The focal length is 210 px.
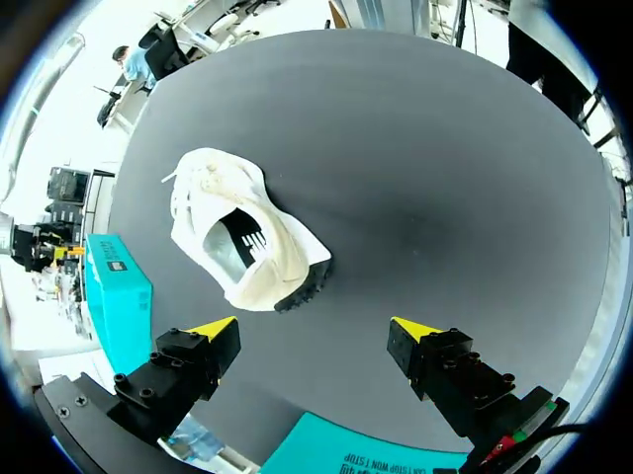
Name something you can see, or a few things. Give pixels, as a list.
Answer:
- shoe (243, 231)

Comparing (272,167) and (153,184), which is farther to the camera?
(153,184)

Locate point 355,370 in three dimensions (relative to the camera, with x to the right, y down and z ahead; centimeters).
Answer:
(5.1, 16.2, 22.4)

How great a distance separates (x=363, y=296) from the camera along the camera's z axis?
228 millimetres

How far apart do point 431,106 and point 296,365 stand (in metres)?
0.399

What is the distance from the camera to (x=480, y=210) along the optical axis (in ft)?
0.608

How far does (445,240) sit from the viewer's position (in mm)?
200

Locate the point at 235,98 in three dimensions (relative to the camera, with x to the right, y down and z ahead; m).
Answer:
(-0.152, -0.277, 0.312)

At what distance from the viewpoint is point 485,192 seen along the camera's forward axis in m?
0.183

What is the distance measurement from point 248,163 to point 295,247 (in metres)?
0.160

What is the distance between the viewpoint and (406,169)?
0.709 feet

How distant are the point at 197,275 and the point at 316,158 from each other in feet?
0.883

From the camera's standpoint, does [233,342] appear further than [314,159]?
No

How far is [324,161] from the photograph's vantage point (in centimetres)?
24.9

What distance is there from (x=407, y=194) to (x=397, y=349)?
175 mm

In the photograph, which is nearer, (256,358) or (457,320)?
(457,320)

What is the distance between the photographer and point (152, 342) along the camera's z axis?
38.6 cm

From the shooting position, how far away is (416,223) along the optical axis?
211mm
